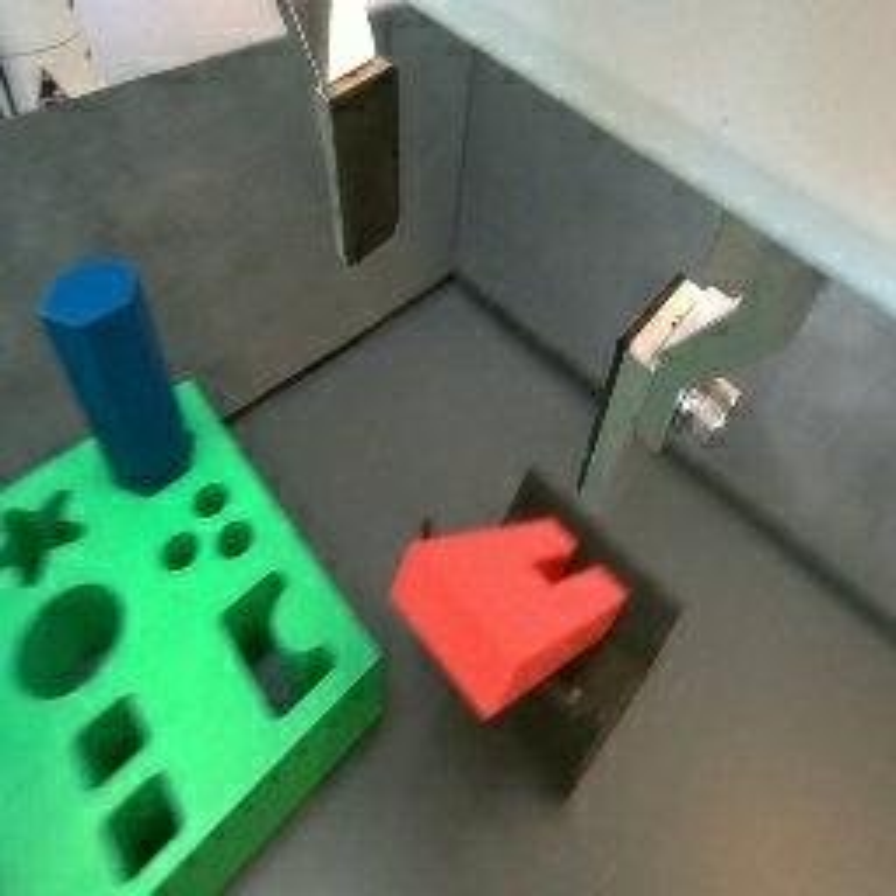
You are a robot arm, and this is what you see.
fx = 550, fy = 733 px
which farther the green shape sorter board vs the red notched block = The green shape sorter board
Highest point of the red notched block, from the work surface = 11cm
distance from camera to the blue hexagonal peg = 28cm
